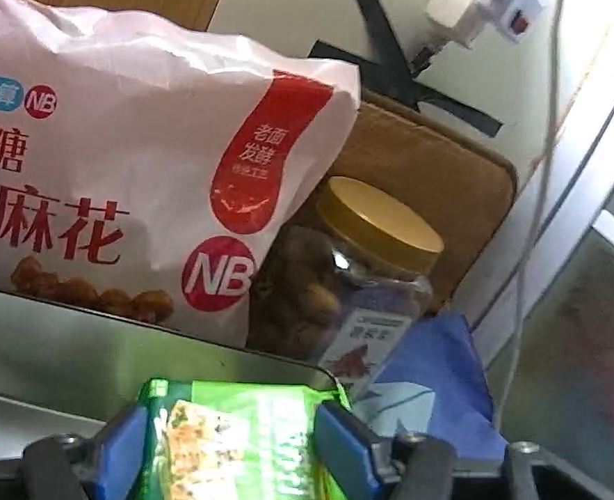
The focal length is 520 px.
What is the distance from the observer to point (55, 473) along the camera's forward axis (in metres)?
0.078

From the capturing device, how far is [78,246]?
23.2 centimetres

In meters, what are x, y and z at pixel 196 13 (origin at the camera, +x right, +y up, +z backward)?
(-0.061, 0.141, -0.279)

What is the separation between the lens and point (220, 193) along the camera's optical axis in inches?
10.64

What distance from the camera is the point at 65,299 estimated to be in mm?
242

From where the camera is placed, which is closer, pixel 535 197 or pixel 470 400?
pixel 470 400

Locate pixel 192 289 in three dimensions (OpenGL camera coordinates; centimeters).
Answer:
(-6.1, -2.1, -27.1)

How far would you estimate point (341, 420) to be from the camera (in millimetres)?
129

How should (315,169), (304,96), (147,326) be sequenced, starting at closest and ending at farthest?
(147,326), (304,96), (315,169)

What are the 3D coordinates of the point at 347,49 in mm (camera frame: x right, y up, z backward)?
(31, 141, -346)

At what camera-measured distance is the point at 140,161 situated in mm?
236

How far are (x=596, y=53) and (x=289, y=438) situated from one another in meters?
0.563

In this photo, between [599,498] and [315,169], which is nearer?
[599,498]

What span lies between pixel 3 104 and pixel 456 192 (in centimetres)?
38.2

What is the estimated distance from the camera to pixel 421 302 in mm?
355

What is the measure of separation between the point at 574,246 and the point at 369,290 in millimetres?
318

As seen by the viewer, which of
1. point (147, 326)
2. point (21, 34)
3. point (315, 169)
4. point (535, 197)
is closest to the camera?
point (21, 34)

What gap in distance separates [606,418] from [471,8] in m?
0.419

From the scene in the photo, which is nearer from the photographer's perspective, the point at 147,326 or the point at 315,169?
the point at 147,326

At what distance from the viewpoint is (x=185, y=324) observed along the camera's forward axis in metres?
0.277

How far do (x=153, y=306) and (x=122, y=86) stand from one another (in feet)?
0.377

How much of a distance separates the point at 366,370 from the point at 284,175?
16.1 cm

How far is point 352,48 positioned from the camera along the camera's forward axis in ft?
1.142
